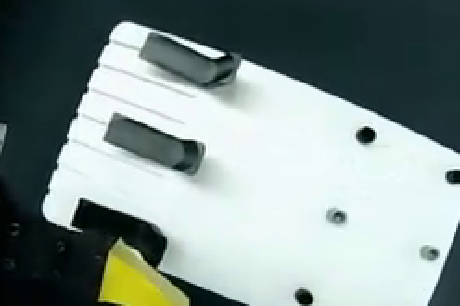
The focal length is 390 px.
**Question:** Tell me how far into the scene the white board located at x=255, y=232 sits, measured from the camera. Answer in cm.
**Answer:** 26.5 cm

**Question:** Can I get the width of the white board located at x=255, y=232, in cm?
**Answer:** 15.7 cm

